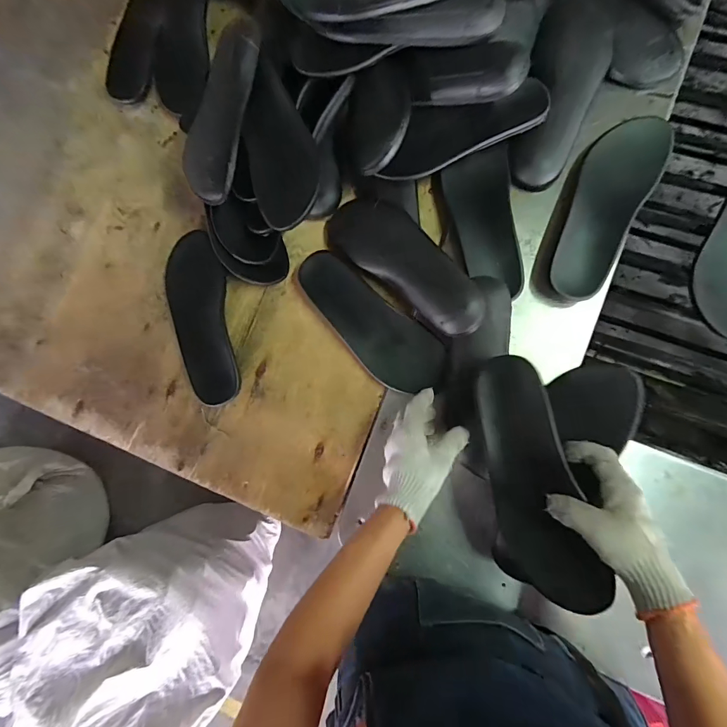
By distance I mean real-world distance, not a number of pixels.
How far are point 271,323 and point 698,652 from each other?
587mm

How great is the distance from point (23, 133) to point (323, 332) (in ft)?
2.159

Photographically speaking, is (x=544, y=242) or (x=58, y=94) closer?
(x=544, y=242)

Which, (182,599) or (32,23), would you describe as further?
(182,599)

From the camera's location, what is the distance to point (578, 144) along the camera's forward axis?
0.554m

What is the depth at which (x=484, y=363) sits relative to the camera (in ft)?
1.510

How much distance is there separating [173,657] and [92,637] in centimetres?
23.0

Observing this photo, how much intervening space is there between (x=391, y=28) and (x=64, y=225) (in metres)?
0.597

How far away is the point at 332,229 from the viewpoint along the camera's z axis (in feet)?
1.930

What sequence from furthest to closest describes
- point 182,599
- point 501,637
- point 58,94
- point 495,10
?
1. point 182,599
2. point 58,94
3. point 495,10
4. point 501,637

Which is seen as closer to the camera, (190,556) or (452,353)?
(452,353)

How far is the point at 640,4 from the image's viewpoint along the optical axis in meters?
0.540

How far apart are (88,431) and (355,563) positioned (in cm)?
49.4

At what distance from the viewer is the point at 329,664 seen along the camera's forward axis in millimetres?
359

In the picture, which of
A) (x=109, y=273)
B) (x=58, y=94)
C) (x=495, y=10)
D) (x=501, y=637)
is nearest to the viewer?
(x=501, y=637)

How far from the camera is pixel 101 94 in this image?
660 mm

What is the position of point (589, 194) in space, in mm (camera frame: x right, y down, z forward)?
(305, -228, 518)

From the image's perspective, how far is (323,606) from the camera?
37.3 cm

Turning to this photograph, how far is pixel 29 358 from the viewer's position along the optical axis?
646 mm

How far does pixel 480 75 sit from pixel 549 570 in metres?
0.602

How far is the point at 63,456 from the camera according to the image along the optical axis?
1.411 m

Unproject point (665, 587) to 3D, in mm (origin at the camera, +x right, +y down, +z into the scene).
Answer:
(268, 200, 341)

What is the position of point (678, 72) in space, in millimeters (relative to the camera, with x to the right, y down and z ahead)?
(446, -412, 543)
